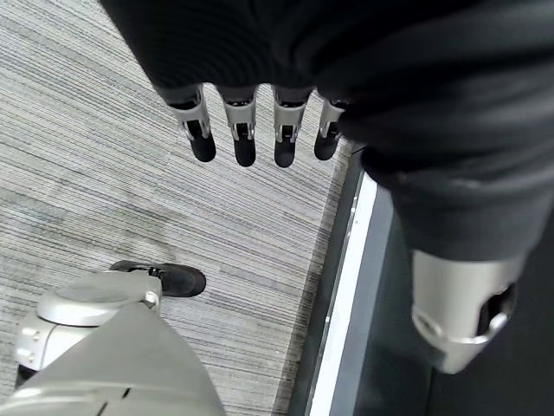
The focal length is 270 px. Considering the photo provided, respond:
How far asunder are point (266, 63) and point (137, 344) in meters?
0.174

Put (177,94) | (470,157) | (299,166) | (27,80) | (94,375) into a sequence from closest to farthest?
(470,157) → (177,94) → (94,375) → (27,80) → (299,166)

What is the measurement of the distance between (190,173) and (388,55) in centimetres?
63.9

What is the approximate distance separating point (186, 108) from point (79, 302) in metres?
0.219

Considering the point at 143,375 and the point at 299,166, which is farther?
the point at 299,166

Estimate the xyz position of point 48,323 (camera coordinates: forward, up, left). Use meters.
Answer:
(0.228, -0.084, 0.199)

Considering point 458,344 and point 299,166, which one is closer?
point 458,344

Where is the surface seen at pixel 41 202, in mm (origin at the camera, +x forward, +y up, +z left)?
(509, 40, 457)

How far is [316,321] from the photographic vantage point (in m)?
0.648

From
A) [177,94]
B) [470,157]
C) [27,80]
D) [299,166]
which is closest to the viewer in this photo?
[470,157]

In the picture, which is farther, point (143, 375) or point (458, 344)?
point (143, 375)

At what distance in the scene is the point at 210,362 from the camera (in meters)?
0.613

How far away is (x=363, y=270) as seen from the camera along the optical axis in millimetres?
629

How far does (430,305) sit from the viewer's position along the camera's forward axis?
2.42 inches

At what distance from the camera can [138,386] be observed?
0.410 ft

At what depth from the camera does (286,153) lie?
17.1 centimetres

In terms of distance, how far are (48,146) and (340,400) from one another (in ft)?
2.536

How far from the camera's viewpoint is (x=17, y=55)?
51.0 centimetres

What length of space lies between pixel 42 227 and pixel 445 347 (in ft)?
2.168

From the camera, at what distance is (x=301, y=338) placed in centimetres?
71.6

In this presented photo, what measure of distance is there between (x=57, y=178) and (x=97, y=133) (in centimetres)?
11.7

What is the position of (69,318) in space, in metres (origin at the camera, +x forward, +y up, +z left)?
(0.228, -0.079, 0.180)

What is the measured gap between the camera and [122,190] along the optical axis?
0.570 m
